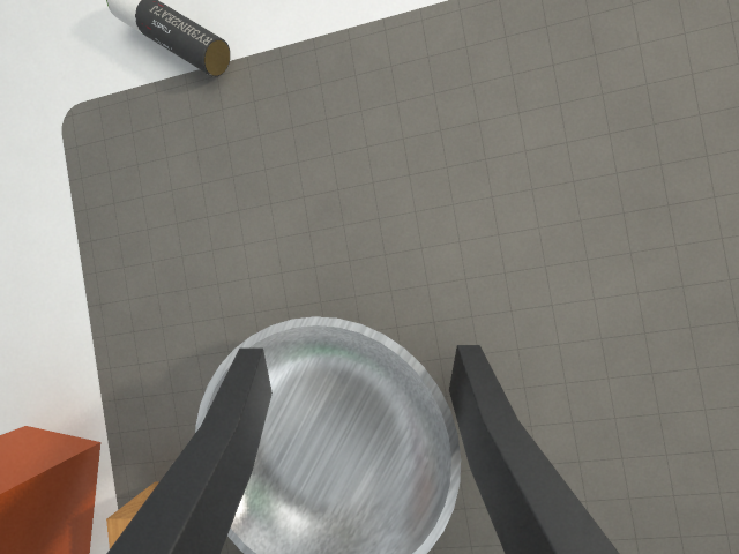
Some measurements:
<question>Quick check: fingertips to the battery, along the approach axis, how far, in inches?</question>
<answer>About 3.2in.</answer>
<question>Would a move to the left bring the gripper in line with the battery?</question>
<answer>Yes.</answer>
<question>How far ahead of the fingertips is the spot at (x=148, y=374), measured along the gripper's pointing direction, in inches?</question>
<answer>About 1.0in.</answer>
